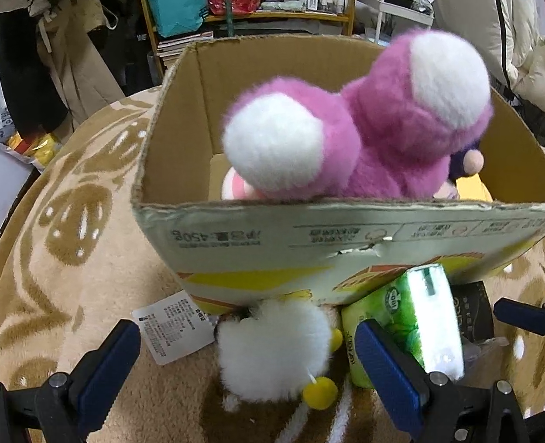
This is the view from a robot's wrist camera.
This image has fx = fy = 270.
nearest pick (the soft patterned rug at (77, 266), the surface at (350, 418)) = surface at (350, 418)
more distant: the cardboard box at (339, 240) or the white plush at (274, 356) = white plush
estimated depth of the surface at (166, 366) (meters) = 0.14
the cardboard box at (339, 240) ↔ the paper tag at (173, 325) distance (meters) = 0.12
